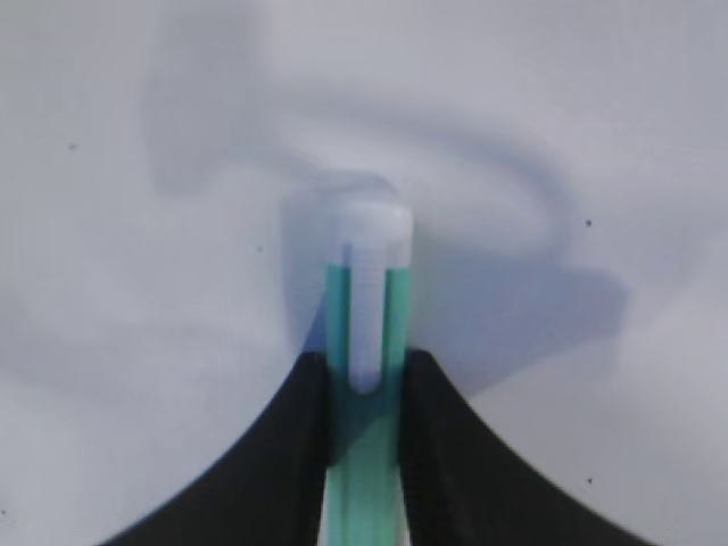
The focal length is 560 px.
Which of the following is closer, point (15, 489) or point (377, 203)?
point (377, 203)

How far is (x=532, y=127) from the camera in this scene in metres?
0.100

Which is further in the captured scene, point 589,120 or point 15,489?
point 15,489

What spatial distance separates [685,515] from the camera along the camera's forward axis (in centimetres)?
13.0

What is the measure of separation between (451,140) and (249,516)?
6.9 cm

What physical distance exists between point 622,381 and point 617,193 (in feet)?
0.135

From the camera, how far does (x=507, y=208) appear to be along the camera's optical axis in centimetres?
10.6

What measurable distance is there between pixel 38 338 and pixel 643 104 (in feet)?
0.417

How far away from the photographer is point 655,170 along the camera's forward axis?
10.3cm

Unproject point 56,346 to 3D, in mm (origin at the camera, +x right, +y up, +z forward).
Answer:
(-65, -20, 119)

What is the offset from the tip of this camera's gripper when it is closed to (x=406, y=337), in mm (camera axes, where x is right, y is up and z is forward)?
(9, 8, -6)

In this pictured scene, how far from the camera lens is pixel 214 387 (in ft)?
0.398

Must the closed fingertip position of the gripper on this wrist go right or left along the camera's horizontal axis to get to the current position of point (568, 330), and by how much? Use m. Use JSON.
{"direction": "right", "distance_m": 0.042}

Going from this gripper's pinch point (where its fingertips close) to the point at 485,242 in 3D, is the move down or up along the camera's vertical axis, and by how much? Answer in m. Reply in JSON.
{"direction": "up", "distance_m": 0.027}

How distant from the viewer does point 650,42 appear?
0.313ft

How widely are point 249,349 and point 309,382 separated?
0.075ft

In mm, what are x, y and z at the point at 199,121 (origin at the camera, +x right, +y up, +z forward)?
(-30, 24, 102)

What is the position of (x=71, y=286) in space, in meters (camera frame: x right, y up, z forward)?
(-0.060, -0.007, 0.114)

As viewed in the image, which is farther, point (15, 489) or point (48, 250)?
point (15, 489)

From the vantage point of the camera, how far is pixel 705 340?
114 mm

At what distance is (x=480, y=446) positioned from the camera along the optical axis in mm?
81

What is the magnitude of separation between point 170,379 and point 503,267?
0.243ft

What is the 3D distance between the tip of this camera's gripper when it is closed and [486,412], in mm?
29

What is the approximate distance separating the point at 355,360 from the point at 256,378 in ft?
0.086

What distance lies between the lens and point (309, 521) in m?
0.087
